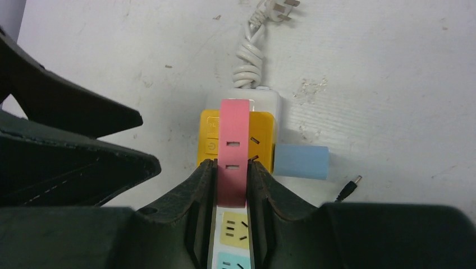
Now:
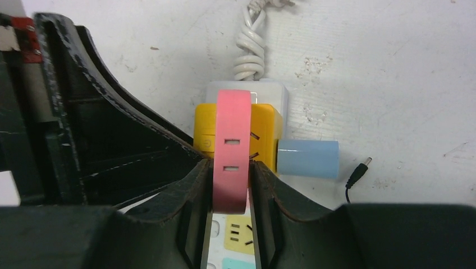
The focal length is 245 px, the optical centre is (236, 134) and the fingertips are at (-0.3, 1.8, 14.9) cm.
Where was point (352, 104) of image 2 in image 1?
[344, 124]
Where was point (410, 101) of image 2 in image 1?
[400, 123]
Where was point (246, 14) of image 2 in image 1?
[246, 28]
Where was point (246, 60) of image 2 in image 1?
[244, 69]
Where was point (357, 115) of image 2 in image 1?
[349, 135]
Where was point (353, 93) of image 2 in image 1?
[346, 113]
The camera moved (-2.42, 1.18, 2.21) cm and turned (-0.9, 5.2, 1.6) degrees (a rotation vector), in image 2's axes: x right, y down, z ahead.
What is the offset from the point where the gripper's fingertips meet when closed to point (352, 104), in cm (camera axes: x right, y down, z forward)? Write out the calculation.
Match in image 1: (344, 124)
Lens distortion: small
With the camera's turn undone = (344, 124) rotated by (0.9, -5.2, -1.6) degrees = (318, 118)
Parallax in x = 318 - 352 = -34 px
Pixels from centre = 318 - 236 = 82 px
Depth = (focal length × move right - pixels from centre × move ahead) / parallax = (245 × (-2.42) - 82 × 2.21) / (-34) = (-592.9 - 181.22) / (-34) = -774.12 / (-34) = 22.8 cm
Right of the camera = (x - centre x) × depth / focal length = (352 - 236) × 22.8 / 245 = 10.8 cm
Down from the camera = (y - centre y) × depth / focal length = (104 - 134) × 22.8 / 245 = -2.8 cm
From the fingertips = (right, down, depth) - fingertips = (10.8, -2.8, 22.8) - (-0.3, 1.8, 14.9) = (11.1, -4.6, 7.9) cm
Between the fingers? no
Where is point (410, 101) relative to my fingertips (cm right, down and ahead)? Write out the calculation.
Match in image 1: (400, 123)
Lens distortion: small
With the camera's turn undone = (400, 123) rotated by (0.9, -5.2, -1.6) degrees = (369, 116)
Parallax in x = 369 - 410 = -41 px
Pixels from centre = 369 - 236 = 133 px
Depth = (focal length × move right - pixels from centre × move ahead) / parallax = (245 × (-2.42) - 133 × 2.21) / (-41) = (-592.9 - 293.93) / (-41) = -886.83 / (-41) = 21.6 cm
Right of the camera ≈ 15.6 cm
Down from the camera ≈ -3.0 cm
From the fingertips = (right, down, depth) - fingertips = (15.6, -3.0, 21.6) - (-0.3, 1.8, 14.9) = (15.9, -4.8, 6.7) cm
Between the fingers? no
